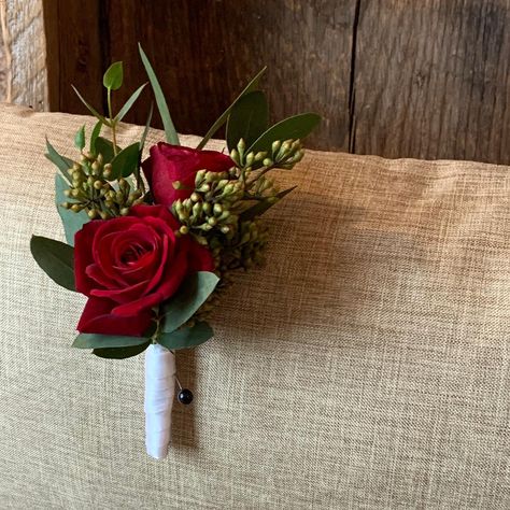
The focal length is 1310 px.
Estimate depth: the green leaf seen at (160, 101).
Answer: 18.2 inches
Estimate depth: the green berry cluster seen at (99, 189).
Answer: 17.5 inches
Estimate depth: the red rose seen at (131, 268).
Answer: 17.0 inches
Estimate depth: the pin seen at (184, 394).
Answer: 18.7 inches
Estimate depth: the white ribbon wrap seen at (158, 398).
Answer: 18.5 inches
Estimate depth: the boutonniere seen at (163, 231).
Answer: 17.1 inches
